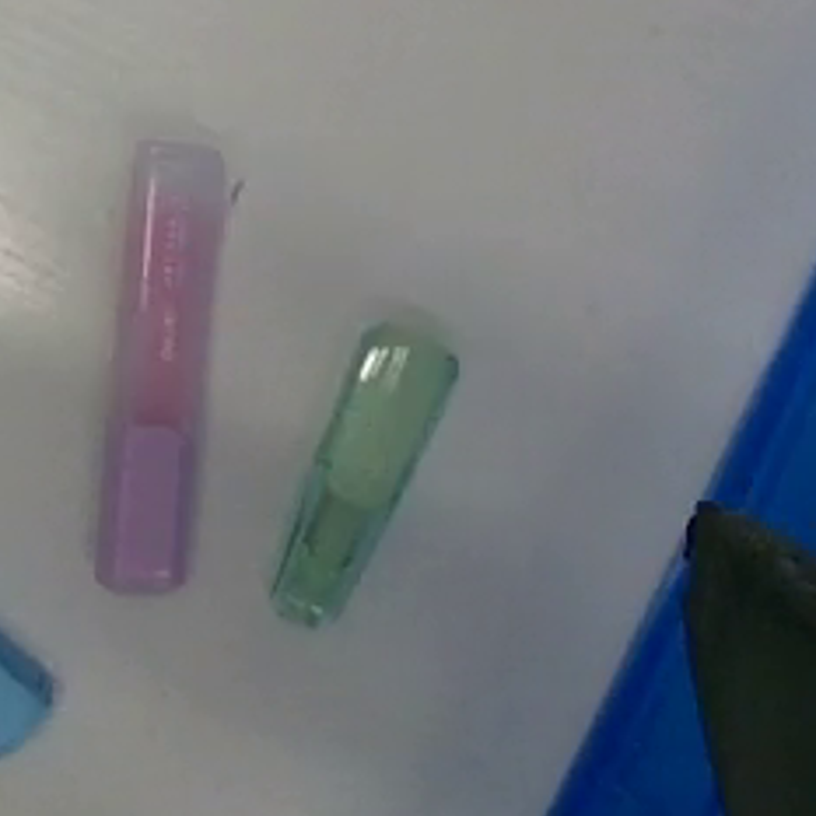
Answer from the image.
### How about the green marker at (404, 376), does it exceed 4 centimetres across?
A) Yes
B) No
B) No

### Before I do anything, I need to know how wide the pale purple-pink marker at (176, 204) is.
A) 1.1 centimetres
B) 2.3 centimetres
B) 2.3 centimetres

### What would the green marker at (404, 376) measure tip to tip?
A) 16.6 centimetres
B) 8.5 centimetres
B) 8.5 centimetres

### Along its longest axis, how long is the pale purple-pink marker at (176, 204)?
A) 22.9 centimetres
B) 11.5 centimetres
C) 2.9 centimetres
D) 5.7 centimetres
B) 11.5 centimetres

